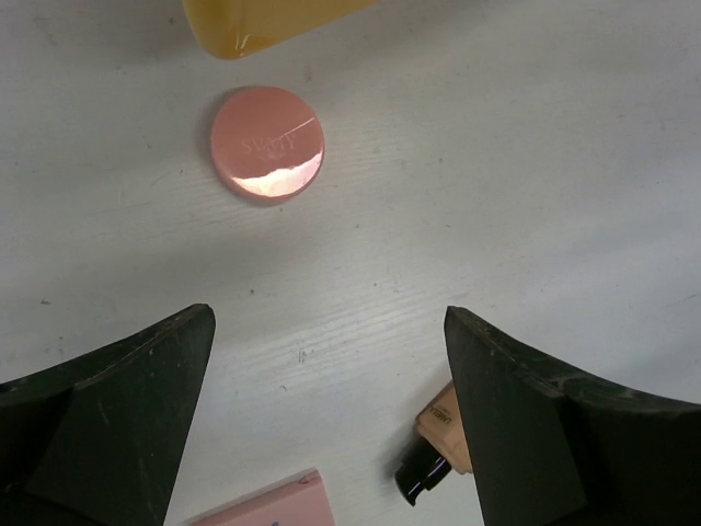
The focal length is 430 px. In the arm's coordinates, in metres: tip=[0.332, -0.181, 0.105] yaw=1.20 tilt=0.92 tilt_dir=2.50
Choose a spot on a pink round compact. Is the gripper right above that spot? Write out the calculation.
Pink round compact: at (268, 144)
Going straight down, the gripper lands at: (282, 296)
Error right in the picture: about -0.010 m
Error up in the picture: about 0.075 m
Picture right, in the arm's axes = (cos(yaw), sin(yaw)) = (cos(1.20), sin(1.20)) = (0.362, 0.932)
Picture up, in the arm's axes = (-sin(yaw), cos(yaw)) = (-0.932, 0.362)
Move = error right * picture right + error up * picture up = -0.010 * (0.362, 0.932) + 0.075 * (-0.932, 0.362) = (-0.074, 0.018) m
New position = tip + move = (0.332, -0.181) + (-0.074, 0.018) = (0.258, -0.163) m
Length of the move = sqrt((-0.074)^2 + 0.018^2) = 0.076 m
Lined up (within 0.02 m)? 0.076 >= 0.02, so no
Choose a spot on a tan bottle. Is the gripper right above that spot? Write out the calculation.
Tan bottle: at (444, 431)
Going straight down, the gripper lands at: (282, 296)
Error right in the picture: about 0.085 m
Error up in the picture: about -0.074 m
Picture right, in the arm's axes = (cos(yaw), sin(yaw)) = (cos(1.20), sin(1.20)) = (0.362, 0.932)
Picture up, in the arm's axes = (-sin(yaw), cos(yaw)) = (-0.932, 0.362)
Move = error right * picture right + error up * picture up = 0.085 * (0.362, 0.932) + (-0.074) * (-0.932, 0.362) = (0.100, 0.052) m
New position = tip + move = (0.332, -0.181) + (0.100, 0.052) = (0.432, -0.129) m
Length of the move = sqrt(0.100^2 + 0.052^2) = 0.113 m
Lined up (within 0.02 m)? 0.113 >= 0.02, so no
